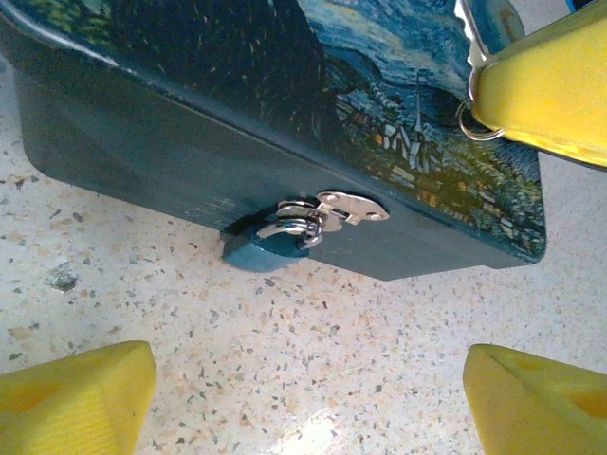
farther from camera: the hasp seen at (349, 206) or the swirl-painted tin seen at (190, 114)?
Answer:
The farther one is the hasp.
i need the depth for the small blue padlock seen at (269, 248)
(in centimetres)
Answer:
About 12.7 centimetres.
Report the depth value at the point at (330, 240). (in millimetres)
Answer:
That's 139 millimetres.
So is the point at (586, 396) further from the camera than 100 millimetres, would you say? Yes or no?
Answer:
no
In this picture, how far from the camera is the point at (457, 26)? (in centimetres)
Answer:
It's 13.7 centimetres away.
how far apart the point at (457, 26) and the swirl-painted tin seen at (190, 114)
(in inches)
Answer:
roughly 4.5 inches
